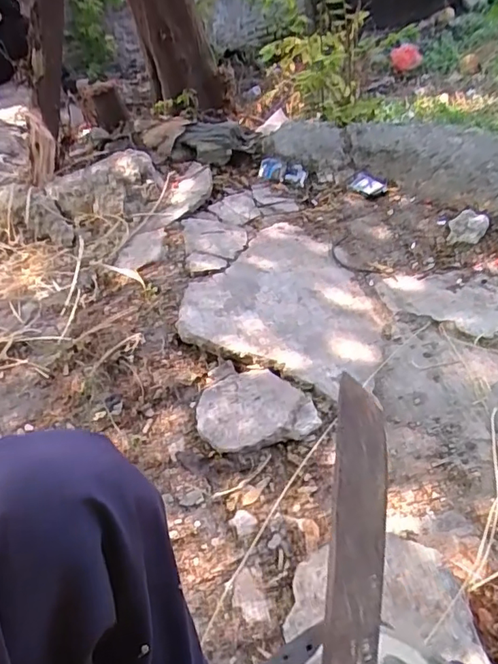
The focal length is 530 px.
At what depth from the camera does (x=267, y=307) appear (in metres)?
1.241

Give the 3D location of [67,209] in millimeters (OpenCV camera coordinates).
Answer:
(-591, -397, 1730)

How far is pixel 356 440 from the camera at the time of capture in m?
0.320

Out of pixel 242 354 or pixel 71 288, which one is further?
pixel 71 288

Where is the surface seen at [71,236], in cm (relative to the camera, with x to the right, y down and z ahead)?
(-53.7, -28.8, 160.7)

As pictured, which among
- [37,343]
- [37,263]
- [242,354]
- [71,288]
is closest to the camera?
[242,354]

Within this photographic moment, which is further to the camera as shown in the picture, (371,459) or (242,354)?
(242,354)

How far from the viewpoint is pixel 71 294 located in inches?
56.95

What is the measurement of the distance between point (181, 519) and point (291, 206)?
3.516 ft

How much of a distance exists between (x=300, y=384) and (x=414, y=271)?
50.1 cm

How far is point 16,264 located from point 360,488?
159.1 cm

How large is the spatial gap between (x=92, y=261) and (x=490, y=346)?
3.463 feet

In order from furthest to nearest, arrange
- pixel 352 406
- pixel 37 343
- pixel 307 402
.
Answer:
1. pixel 37 343
2. pixel 307 402
3. pixel 352 406

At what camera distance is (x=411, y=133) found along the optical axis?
175.8 centimetres

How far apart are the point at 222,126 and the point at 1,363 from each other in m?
1.035

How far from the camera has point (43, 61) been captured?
1.716 m

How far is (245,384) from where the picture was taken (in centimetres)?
107.8

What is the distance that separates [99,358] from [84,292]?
33.9 centimetres

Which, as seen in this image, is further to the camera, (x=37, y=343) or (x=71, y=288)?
(x=71, y=288)

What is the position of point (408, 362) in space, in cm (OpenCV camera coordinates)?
(33.3, 6.5, 111.0)

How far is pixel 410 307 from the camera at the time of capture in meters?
1.255

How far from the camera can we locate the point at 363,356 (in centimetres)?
112.7

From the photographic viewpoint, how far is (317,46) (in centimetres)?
230.8
